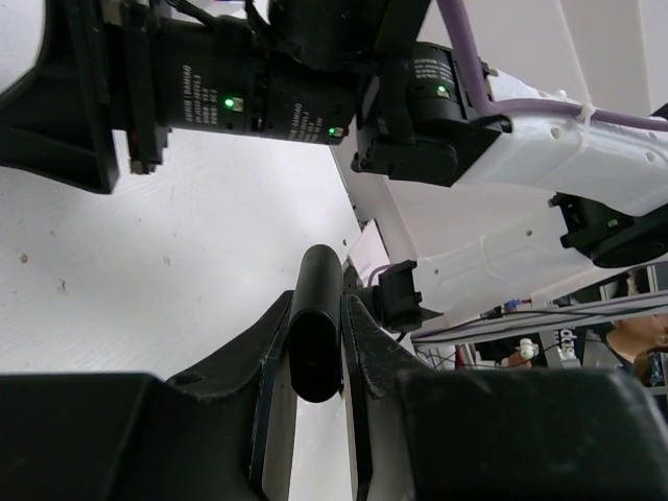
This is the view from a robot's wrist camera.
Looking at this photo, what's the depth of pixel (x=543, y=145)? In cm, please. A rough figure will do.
26
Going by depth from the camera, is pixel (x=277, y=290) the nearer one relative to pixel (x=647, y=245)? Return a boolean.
False
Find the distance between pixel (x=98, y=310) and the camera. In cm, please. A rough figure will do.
28
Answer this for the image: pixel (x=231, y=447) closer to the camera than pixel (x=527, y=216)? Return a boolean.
True
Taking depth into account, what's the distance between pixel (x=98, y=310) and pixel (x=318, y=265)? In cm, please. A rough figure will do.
21
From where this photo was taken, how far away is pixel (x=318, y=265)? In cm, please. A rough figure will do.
14
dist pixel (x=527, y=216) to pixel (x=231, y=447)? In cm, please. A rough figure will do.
43
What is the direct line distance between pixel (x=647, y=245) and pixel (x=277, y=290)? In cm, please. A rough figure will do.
37
